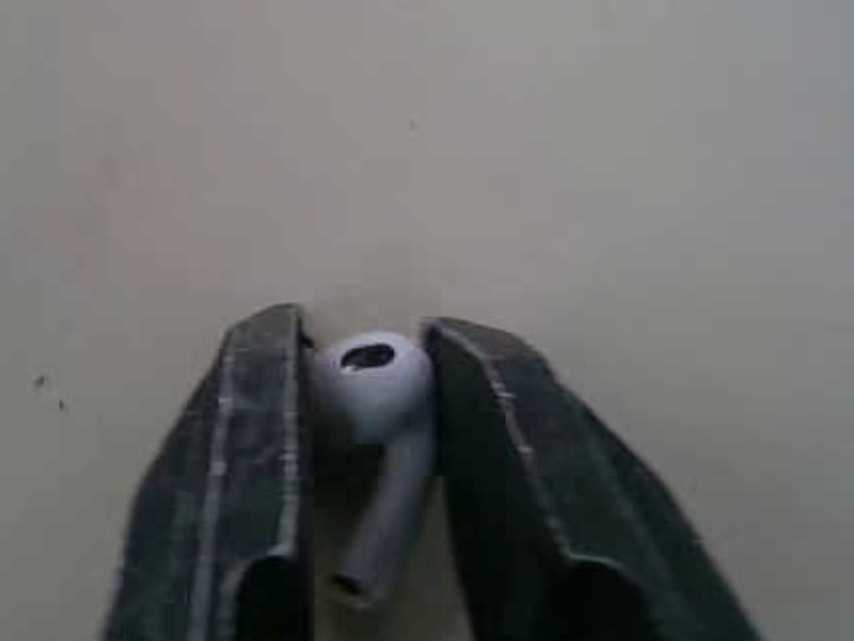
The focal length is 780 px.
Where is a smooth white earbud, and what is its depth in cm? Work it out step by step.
Location: (369, 381)
Opposite edges: (368, 333), (389, 593)
Apparent size = sqrt((389 - 368)**2 + (593 - 333)**2) = 261 px
Real size ~ 2.9 cm
Depth = focal length * real size / apparent size = 780 * 2.9 / 261 = 8.7 cm
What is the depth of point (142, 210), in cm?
10.3
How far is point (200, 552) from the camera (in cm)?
5.9
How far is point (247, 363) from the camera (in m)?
0.081
